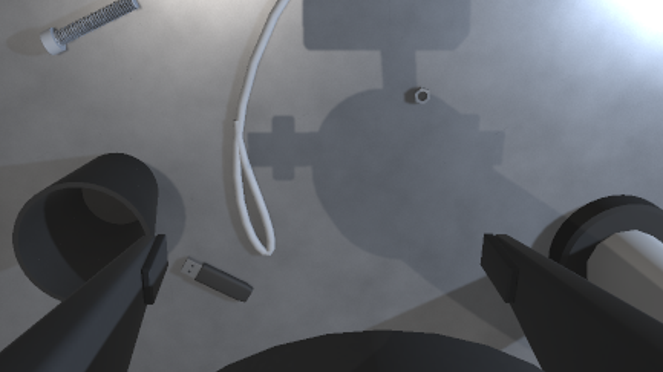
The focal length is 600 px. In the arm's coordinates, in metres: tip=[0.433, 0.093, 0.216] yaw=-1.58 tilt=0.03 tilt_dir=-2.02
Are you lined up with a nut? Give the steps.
Nut: pixel (426, 98)
Where the gripper would land: (287, 61)
Offset right in the picture ≈ 0.090 m
Offset up in the picture ≈ -0.024 m
Picture right, in the arm's axes = (cos(yaw), sin(yaw)) = (cos(-1.58), sin(-1.58)) = (-0.009, -1.000)
Picture up, in the arm's axes = (-sin(yaw), cos(yaw)) = (1.000, -0.009)
Move = offset right × picture right + offset up × picture up = 0.090 × (-0.009, -1.000) + (-0.024) × (1.000, -0.009) = (-0.025, -0.090) m
Goal = tip + move = (0.433, 0.093) + (-0.025, -0.090) = (0.408, 0.003) m
Distance to move = √((-0.025)² + (-0.090)²) = 0.093 m
Lined up (within 0.02 m)? 0.093 ≥ 0.02, so no
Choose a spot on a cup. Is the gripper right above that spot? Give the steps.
Cup: pixel (84, 222)
Where the gripper would land: (287, 61)
Offset right in the picture ≈ -0.137 m
Offset up in the picture ≈ -0.102 m
Picture right, in the arm's axes = (cos(yaw), sin(yaw)) = (cos(-1.58), sin(-1.58)) = (-0.009, -1.000)
Picture up, in the arm's axes = (-sin(yaw), cos(yaw)) = (1.000, -0.009)
Move = offset right × picture right + offset up × picture up = -0.137 × (-0.009, -1.000) + (-0.102) × (1.000, -0.009) = (-0.101, 0.138) m
Goal = tip + move = (0.433, 0.093) + (-0.101, 0.138) = (0.332, 0.231) m
Distance to move = √((-0.101)² + 0.138²) = 0.171 m
Lined up (within 0.02 m)? 0.171 ≥ 0.02, so no
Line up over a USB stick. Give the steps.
USB stick: pixel (216, 279)
Where the gripper would land: (287, 61)
Offset right in the picture ≈ -0.053 m
Offset up in the picture ≈ -0.154 m
Picture right, in the arm's axes = (cos(yaw), sin(yaw)) = (cos(-1.58), sin(-1.58)) = (-0.009, -1.000)
Picture up, in the arm's axes = (-sin(yaw), cos(yaw)) = (1.000, -0.009)
Move = offset right × picture right + offset up × picture up = -0.053 × (-0.009, -1.000) + (-0.154) × (1.000, -0.009) = (-0.154, 0.054) m
Goal = tip + move = (0.433, 0.093) + (-0.154, 0.054) = (0.279, 0.147) m
Distance to move = √((-0.154)² + 0.054²) = 0.163 m
Lined up already (within 0.02 m)? 0.163 ≥ 0.02, so no
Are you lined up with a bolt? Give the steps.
Bolt: pixel (86, 25)
Where the gripper would land: (287, 61)
Offset right in the picture ≈ -0.122 m
Offset up in the picture ≈ 0.026 m
Picture right, in the arm's axes = (cos(yaw), sin(yaw)) = (cos(-1.58), sin(-1.58)) = (-0.009, -1.000)
Picture up, in the arm's axes = (-sin(yaw), cos(yaw)) = (1.000, -0.009)
Move = offset right × picture right + offset up × picture up = -0.122 × (-0.009, -1.000) + 0.026 × (1.000, -0.009) = (0.027, 0.122) m
Goal = tip + move = (0.433, 0.093) + (0.027, 0.122) = (0.460, 0.215) m
Distance to move = √(0.027² + 0.122²) = 0.125 m
Lined up (within 0.02 m)? 0.125 ≥ 0.02, so no
